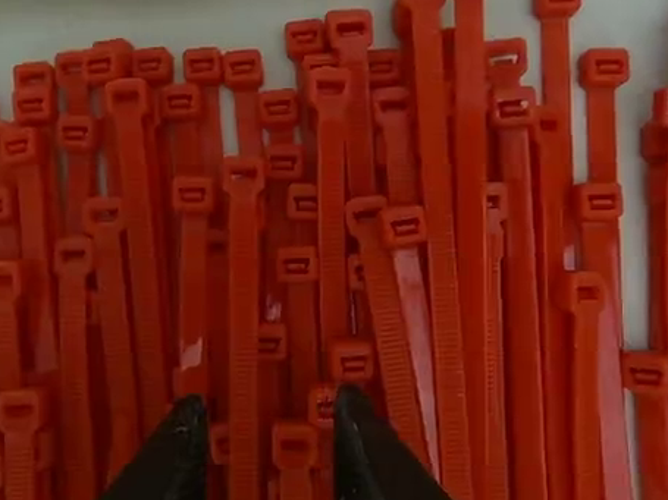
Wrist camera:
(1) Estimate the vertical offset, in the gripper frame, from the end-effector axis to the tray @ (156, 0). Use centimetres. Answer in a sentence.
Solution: The gripper's vertical error to the tray @ (156, 0), expressed in its own frame, is 5.8 centimetres up.
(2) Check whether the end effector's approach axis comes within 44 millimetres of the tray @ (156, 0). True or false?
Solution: False
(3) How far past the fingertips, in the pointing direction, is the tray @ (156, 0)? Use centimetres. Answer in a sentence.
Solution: The approach-axis offset between the TCP and the tray @ (156, 0) is 7.7 centimetres.
